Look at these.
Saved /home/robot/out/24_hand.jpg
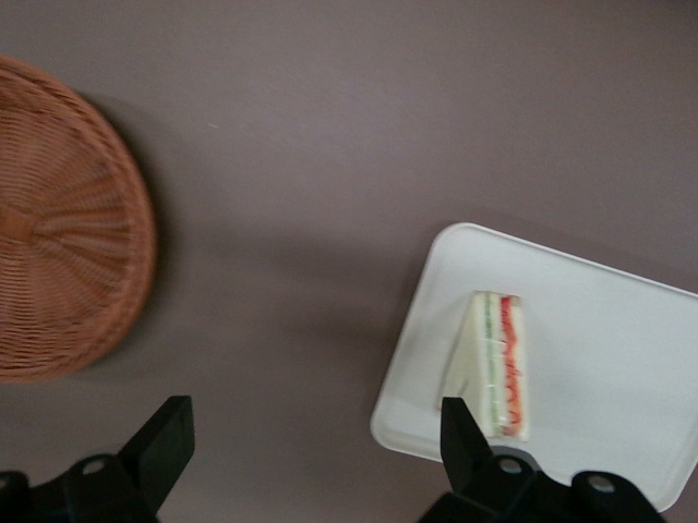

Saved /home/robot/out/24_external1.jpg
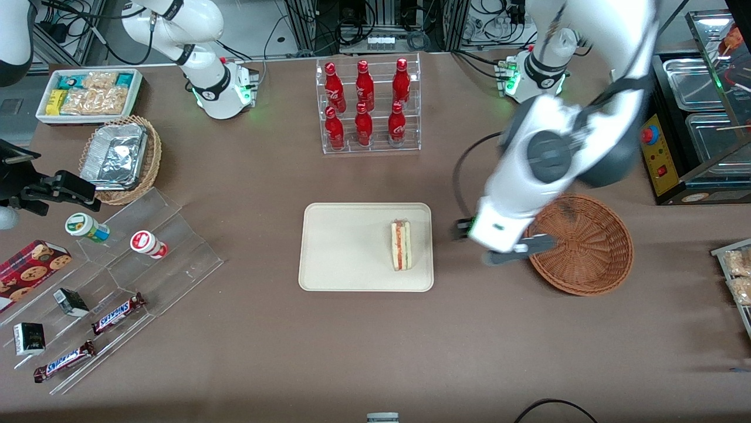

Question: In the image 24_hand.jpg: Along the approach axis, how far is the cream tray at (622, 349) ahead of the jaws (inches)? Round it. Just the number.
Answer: 11

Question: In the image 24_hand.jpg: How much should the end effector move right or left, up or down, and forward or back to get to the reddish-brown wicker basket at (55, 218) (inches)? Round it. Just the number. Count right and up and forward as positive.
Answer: -11, 2, 10

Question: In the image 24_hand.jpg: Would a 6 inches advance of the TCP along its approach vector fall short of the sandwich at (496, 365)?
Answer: Yes

